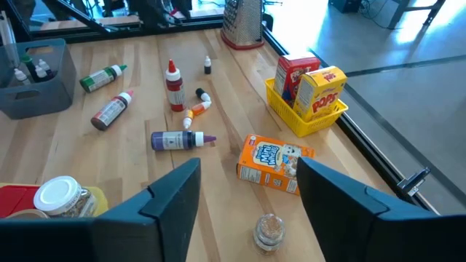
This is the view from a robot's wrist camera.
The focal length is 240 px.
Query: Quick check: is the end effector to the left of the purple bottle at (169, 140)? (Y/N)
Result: N
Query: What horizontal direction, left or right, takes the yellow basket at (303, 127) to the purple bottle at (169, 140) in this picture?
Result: left
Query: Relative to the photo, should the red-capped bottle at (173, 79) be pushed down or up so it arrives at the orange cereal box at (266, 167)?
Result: down
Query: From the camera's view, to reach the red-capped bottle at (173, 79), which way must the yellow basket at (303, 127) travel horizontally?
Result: left
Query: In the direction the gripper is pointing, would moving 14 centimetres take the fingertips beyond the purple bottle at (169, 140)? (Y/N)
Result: N
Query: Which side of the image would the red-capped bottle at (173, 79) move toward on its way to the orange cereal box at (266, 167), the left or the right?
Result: right
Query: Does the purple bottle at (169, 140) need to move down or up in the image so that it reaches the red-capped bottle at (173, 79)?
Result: up
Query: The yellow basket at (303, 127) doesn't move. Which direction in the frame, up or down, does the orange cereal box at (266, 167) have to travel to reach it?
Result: up
